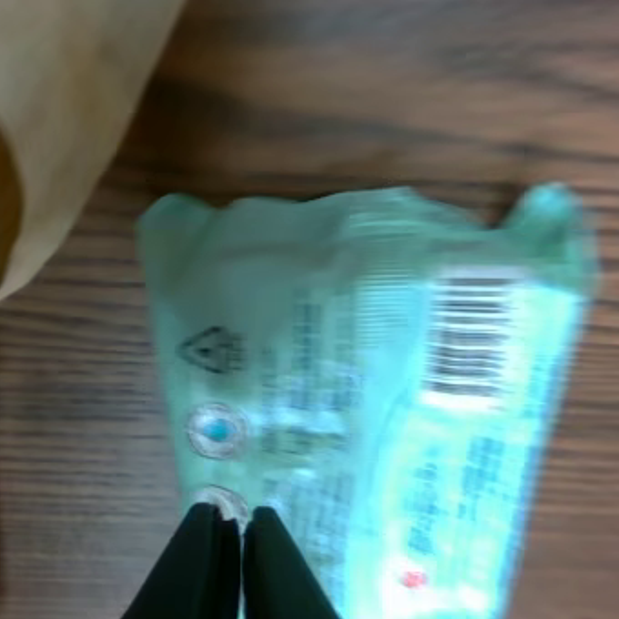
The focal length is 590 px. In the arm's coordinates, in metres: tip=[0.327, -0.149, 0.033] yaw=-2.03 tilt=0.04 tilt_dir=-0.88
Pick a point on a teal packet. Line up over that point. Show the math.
Teal packet: at (368, 321)
Spot straight below the gripper: (228, 467)
Offset right in the image ≈ 0.023 m
Offset up in the image ≈ 0.029 m
Image right, in the arm's axes = (cos(yaw), sin(yaw)) = (cos(-2.03), sin(-2.03)) = (-0.443, -0.896)
Image up, in the arm's axes = (-sin(yaw), cos(yaw)) = (0.896, -0.443)
Move = offset right · image right + offset up · image up = 0.023 · (-0.443, -0.896) + 0.029 · (0.896, -0.443) = (0.016, -0.033) m
Target = tip + move = (0.327, -0.149) + (0.016, -0.033) = (0.343, -0.182) m
Distance to move = √(0.016² + (-0.033)²) = 0.037 m
Lined up already (within 0.02 m)? 0.037 ≥ 0.02, so no
